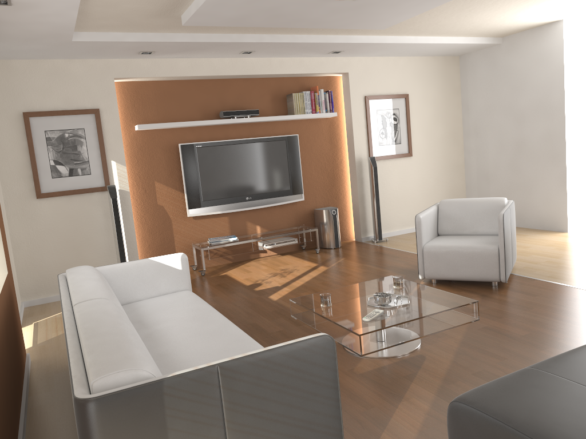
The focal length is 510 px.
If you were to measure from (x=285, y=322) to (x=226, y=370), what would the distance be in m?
2.35

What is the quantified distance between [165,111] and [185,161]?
2.08ft

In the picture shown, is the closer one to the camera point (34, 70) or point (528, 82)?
point (34, 70)

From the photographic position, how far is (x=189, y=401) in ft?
5.49

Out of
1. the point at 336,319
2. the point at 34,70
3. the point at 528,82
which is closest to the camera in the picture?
the point at 336,319

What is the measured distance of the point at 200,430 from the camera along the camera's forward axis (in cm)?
170

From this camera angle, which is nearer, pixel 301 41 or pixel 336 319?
pixel 336 319

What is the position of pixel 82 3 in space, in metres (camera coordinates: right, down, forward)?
(-1.58, -1.63, 3.81)

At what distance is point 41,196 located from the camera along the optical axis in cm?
526

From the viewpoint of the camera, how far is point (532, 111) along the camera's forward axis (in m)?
6.60

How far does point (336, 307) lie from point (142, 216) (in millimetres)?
3420

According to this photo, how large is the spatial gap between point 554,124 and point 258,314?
15.0ft

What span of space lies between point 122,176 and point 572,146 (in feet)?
17.8

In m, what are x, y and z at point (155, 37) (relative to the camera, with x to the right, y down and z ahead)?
(-1.32, -1.76, 4.89)

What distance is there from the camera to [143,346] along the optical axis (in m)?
2.02

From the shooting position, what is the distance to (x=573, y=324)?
11.3 feet

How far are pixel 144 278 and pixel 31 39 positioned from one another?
7.89 feet

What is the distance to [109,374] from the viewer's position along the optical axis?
1.63m

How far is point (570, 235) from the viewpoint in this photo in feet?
20.5

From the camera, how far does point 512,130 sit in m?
6.92

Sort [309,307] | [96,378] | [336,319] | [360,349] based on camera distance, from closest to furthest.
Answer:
1. [96,378]
2. [360,349]
3. [336,319]
4. [309,307]

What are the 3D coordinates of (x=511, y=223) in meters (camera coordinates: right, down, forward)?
(2.04, 0.03, 4.72)

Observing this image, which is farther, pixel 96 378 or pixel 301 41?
pixel 301 41
